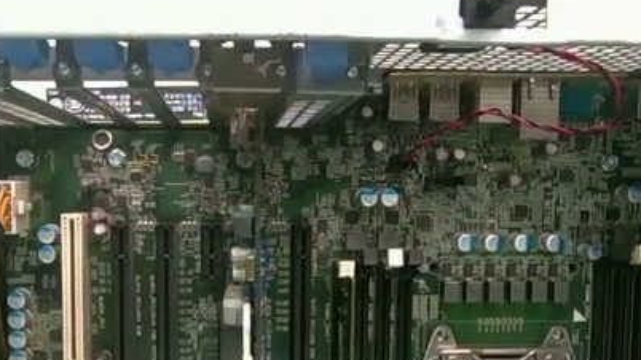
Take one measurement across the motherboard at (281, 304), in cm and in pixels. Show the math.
Actual size: about 27.4 cm
Edge pixels: (9, 295), (595, 316)
Size in the image = sqrt((595 - 9)^2 + (316 - 295)^2) = 586 px
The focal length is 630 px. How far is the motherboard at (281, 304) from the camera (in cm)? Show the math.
Depth = focal length * actual size / size in the image = 630 * 27.4 / 586 = 29.5 cm
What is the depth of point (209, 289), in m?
0.29
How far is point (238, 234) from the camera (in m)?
0.23
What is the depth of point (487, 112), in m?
0.23
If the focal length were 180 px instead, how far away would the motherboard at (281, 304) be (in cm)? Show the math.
Depth = focal length * actual size / size in the image = 180 * 27.4 / 586 = 8.4 cm
